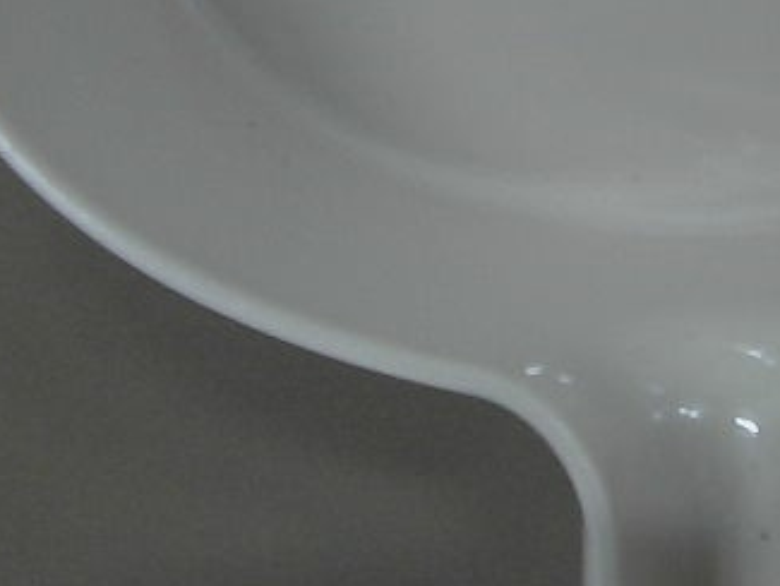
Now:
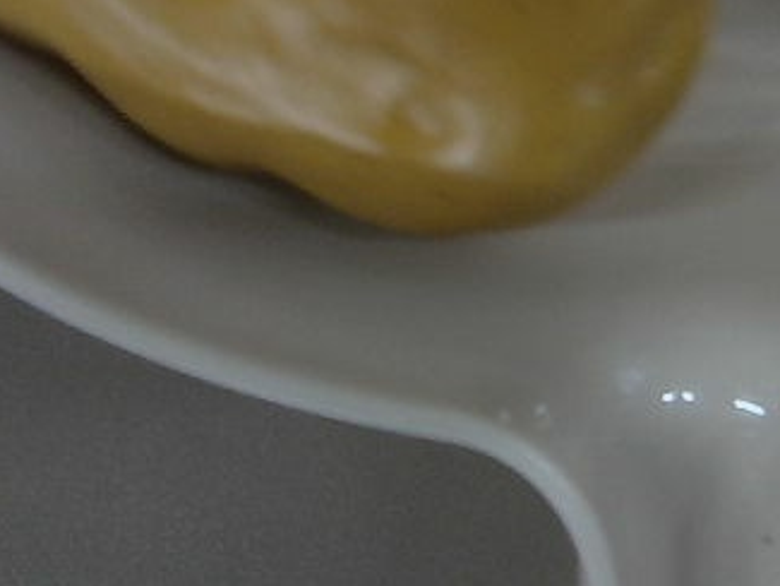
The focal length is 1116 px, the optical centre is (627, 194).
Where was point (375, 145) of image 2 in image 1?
out of view
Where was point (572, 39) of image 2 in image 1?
out of view
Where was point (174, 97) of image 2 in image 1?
out of view
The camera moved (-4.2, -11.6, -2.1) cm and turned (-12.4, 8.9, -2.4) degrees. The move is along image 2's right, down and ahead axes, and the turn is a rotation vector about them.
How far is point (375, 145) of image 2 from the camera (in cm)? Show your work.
In image 1: out of view, so can't triangulate
Estimated depth ≈ 12.6 cm
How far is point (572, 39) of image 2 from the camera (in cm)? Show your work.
In image 1: out of view, so can't triangulate
Estimated depth ≈ 13.1 cm
